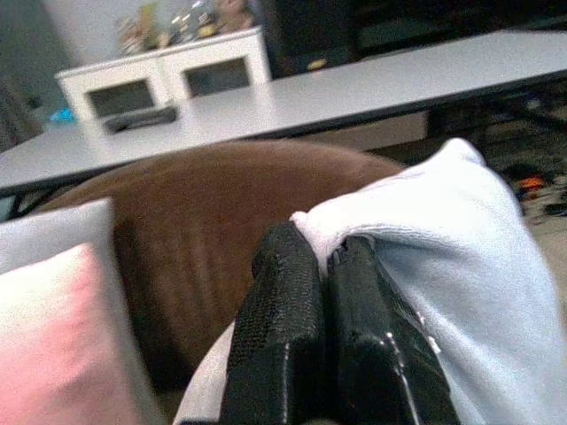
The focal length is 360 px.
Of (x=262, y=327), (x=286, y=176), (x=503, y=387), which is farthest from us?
(x=286, y=176)

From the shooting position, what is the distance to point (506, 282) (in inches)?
3.53

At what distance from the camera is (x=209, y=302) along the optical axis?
0.559 metres

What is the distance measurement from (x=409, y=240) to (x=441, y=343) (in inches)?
1.01

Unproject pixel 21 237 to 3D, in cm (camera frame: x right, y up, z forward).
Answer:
(-32.9, -3.3, 44.6)

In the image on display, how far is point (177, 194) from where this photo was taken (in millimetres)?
572

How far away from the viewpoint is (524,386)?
0.086 meters

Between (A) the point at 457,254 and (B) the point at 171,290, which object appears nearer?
(A) the point at 457,254

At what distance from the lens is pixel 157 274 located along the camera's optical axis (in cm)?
56.3

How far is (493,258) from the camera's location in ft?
0.289

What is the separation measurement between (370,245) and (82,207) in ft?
1.674

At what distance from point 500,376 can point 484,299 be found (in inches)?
0.71

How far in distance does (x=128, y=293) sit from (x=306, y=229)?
55.9cm

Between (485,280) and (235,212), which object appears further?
(235,212)

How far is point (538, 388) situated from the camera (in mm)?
89

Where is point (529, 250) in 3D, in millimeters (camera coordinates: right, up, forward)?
(72, -12, 106)

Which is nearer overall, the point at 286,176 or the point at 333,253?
the point at 333,253

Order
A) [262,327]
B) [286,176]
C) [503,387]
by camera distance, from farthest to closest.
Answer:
[286,176] > [503,387] > [262,327]

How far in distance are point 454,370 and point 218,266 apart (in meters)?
0.490

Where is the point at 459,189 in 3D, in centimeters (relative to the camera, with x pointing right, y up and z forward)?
(5.2, 0.6, 10.8)

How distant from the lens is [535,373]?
0.293 ft

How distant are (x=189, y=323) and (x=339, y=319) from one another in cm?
55.6

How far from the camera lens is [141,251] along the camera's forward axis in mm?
563
